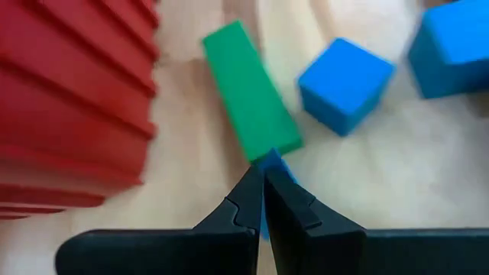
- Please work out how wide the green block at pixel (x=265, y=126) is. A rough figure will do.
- 29 mm
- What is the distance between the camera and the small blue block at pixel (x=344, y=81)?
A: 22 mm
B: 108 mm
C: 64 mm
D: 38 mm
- B
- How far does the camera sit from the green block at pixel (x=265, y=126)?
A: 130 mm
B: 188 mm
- A
